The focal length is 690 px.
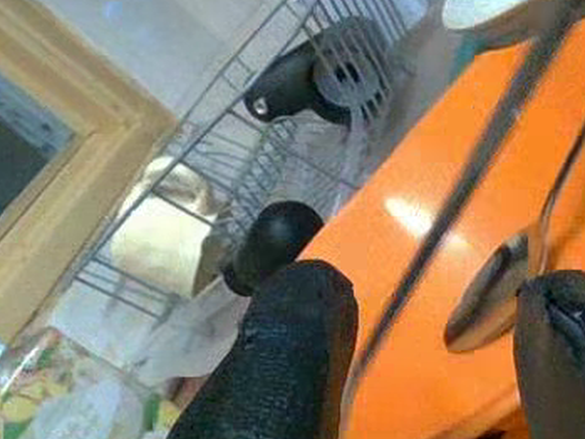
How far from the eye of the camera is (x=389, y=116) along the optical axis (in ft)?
1.733

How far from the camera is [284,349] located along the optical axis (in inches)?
2.89

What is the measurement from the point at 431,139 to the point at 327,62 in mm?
245

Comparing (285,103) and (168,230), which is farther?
(285,103)

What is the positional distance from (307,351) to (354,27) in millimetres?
525

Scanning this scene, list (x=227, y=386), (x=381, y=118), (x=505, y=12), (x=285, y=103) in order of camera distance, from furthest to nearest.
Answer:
1. (x=285, y=103)
2. (x=381, y=118)
3. (x=505, y=12)
4. (x=227, y=386)

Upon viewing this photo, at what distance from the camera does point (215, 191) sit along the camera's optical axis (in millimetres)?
552

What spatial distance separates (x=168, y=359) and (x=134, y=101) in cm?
30.6

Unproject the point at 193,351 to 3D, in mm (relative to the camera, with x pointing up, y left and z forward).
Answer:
(-98, 72, 513)

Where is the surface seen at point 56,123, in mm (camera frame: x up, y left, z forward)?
(97, 236, 724)

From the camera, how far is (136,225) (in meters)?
0.540

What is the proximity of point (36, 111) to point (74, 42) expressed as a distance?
0.260 feet

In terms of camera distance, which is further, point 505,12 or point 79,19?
point 79,19

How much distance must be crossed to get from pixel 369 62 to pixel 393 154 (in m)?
0.262

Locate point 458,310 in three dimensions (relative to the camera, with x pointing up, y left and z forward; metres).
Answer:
(-0.036, -0.065, 0.263)

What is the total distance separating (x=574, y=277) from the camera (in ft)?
0.289

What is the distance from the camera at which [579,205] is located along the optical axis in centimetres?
24.1

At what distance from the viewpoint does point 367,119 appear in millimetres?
527

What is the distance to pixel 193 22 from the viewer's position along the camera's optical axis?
2.739ft

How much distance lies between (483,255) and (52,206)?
477 mm

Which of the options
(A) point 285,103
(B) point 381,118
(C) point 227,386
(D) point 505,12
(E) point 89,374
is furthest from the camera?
(A) point 285,103

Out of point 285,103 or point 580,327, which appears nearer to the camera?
point 580,327

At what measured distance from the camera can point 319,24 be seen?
590 millimetres
